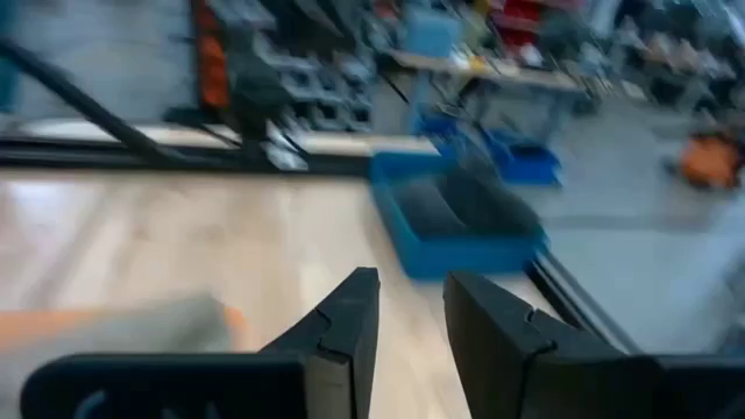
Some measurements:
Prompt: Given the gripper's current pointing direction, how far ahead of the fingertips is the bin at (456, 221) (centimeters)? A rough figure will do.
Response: 38

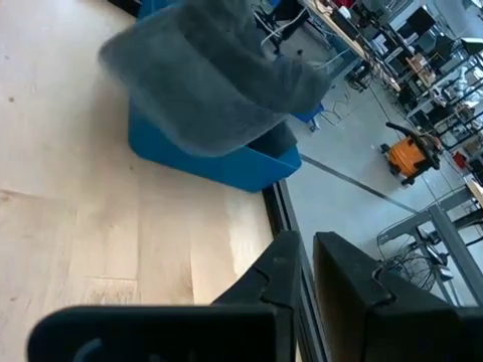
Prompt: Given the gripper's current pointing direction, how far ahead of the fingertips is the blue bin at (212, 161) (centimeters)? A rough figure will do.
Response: 22

